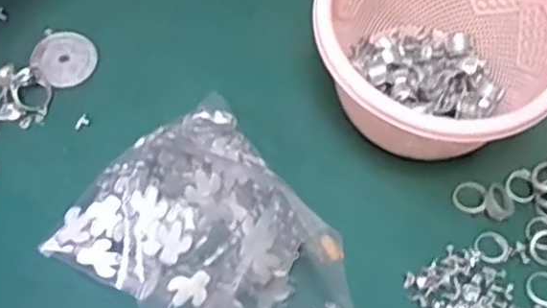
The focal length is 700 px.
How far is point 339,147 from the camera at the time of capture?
1.521 feet

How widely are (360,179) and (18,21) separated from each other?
0.848ft

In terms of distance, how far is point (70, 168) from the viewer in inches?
17.30

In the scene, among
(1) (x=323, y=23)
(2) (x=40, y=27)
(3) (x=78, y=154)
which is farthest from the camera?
(2) (x=40, y=27)

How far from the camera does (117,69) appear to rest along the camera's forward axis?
0.477m

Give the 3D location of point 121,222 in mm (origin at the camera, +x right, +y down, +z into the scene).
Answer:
(-89, 40, 410)

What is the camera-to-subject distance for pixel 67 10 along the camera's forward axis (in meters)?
0.500

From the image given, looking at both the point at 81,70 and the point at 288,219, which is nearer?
the point at 288,219

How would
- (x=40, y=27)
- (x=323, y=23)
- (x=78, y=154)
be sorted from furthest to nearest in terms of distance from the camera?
1. (x=40, y=27)
2. (x=78, y=154)
3. (x=323, y=23)

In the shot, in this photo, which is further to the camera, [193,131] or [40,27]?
[40,27]

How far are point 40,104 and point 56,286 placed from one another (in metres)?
0.124

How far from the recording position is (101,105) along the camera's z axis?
1.519ft

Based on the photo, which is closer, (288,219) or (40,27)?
(288,219)

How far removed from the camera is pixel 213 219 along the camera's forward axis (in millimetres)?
396

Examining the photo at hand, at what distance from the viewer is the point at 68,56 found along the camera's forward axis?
1.575 ft

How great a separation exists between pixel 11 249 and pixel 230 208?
13.4cm

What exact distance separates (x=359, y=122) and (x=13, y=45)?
0.240 m

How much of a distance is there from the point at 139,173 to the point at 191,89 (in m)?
0.086

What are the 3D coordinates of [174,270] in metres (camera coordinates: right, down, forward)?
(-0.055, 0.065, 0.393)

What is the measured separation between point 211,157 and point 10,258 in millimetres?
133

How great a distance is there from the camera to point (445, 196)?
0.443 metres

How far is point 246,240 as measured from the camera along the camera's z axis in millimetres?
399

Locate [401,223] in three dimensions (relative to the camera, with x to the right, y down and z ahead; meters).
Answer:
(0.081, 0.043, 0.435)
